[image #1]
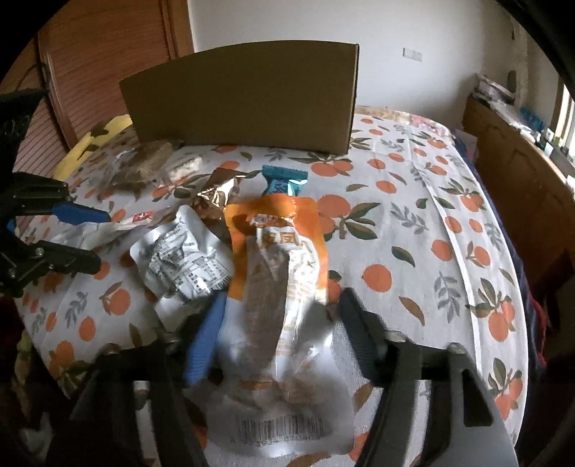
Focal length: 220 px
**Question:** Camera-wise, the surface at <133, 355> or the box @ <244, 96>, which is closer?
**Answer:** The surface at <133, 355> is the nearer one.

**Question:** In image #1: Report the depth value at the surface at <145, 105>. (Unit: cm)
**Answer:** About 21.2 cm from the camera.

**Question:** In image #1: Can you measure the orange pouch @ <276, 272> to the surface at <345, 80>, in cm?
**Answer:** roughly 17.5 cm

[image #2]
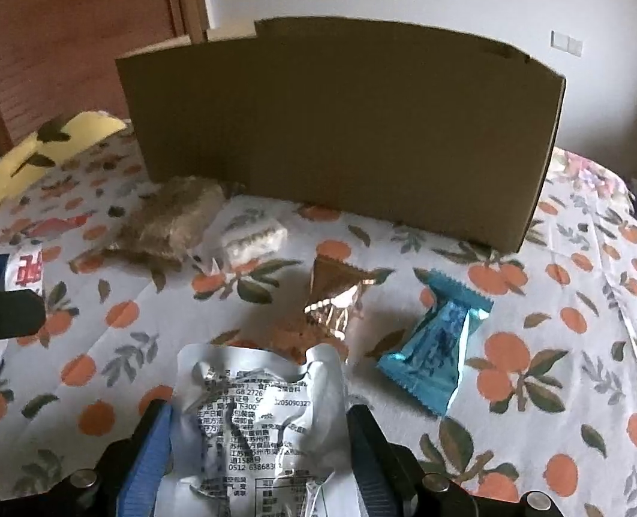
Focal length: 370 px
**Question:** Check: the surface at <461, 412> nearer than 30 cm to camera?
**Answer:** yes

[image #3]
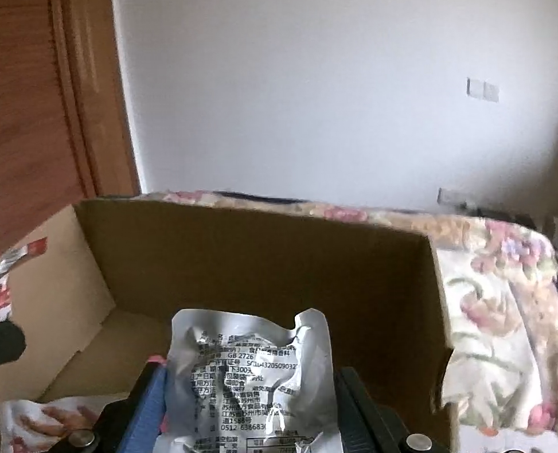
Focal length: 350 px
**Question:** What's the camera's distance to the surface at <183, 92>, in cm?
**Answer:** I'd estimate 183.8 cm.

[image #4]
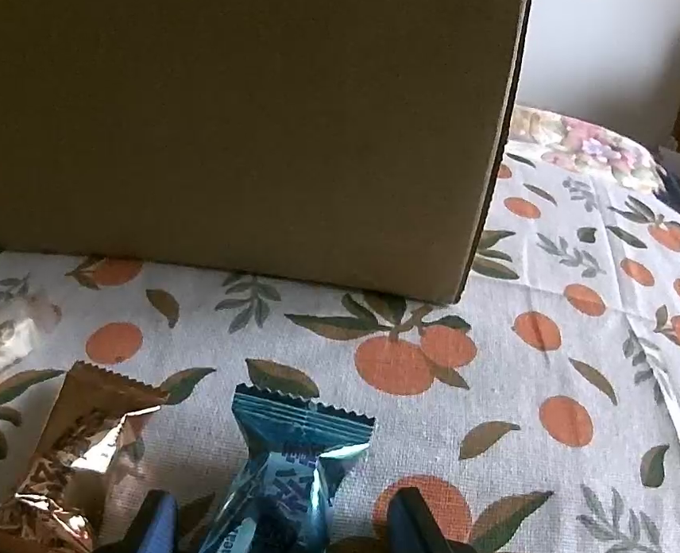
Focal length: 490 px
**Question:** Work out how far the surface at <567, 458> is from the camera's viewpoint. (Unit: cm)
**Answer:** About 13.4 cm from the camera.

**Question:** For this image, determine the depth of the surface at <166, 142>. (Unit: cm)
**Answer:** 15.1 cm.

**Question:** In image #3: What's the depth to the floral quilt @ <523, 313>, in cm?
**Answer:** Roughly 67.6 cm from the viewpoint.

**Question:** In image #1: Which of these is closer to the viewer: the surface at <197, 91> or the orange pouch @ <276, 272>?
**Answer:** Looks like the orange pouch @ <276, 272>.

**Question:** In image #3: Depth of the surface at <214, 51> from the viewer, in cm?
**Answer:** Depth: 169.2 cm.

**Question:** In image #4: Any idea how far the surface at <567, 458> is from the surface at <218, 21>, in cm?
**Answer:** Roughly 16.4 cm in a straight line.

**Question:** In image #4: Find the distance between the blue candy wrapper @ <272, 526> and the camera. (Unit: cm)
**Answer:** Depth: 9.9 cm.

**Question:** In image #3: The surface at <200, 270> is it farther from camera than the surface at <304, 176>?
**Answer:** no

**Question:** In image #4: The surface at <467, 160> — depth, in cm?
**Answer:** The surface at <467, 160> sits about 14.1 cm away.

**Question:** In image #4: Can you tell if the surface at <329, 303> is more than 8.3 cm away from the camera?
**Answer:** yes

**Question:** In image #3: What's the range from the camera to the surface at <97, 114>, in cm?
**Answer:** Depth: 164.7 cm.

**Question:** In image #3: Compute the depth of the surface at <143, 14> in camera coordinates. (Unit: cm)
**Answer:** Approximately 164.1 cm.

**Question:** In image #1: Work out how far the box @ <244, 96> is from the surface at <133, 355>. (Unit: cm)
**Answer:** Best guess: 22.9 cm.

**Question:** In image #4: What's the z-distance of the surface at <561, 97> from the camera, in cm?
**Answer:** That's 174.9 cm.

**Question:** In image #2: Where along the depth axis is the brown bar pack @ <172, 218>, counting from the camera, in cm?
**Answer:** Approximately 21.8 cm.

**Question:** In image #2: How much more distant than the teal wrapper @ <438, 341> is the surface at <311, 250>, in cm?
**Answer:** The gap is 6.8 cm.

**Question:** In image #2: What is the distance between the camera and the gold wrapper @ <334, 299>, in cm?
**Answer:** The gold wrapper @ <334, 299> sits about 17.2 cm away.

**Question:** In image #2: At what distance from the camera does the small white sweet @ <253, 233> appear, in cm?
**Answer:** It's roughly 21.4 cm from the lens.

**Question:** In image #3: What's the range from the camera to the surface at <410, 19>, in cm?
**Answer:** It's 139.4 cm away.

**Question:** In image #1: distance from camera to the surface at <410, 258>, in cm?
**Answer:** I'd say 13.7 cm.

